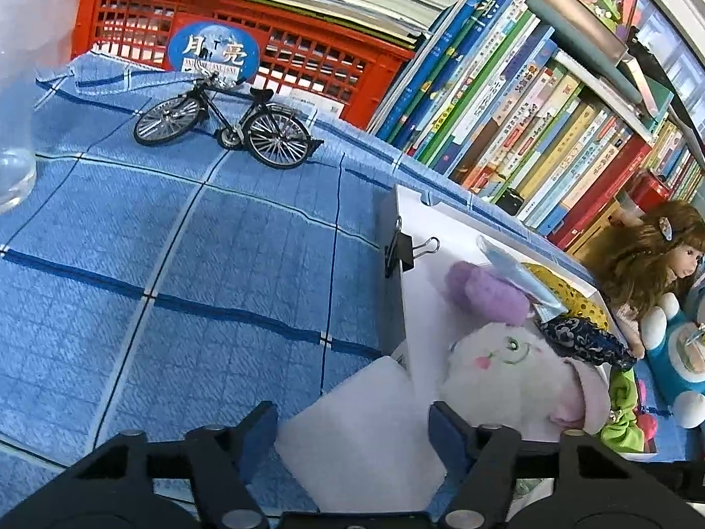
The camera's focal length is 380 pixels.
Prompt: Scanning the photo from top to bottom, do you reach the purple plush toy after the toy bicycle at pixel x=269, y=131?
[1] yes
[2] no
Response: 1

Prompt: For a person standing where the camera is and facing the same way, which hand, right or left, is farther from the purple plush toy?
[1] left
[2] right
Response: 1

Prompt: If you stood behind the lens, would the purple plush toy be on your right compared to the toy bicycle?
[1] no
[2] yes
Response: 2

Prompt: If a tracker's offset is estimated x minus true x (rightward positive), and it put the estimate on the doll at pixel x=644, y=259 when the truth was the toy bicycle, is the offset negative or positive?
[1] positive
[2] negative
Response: 1

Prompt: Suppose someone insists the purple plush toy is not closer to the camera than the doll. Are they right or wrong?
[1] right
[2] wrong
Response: 2

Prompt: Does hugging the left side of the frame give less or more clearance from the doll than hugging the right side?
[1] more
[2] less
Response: 1

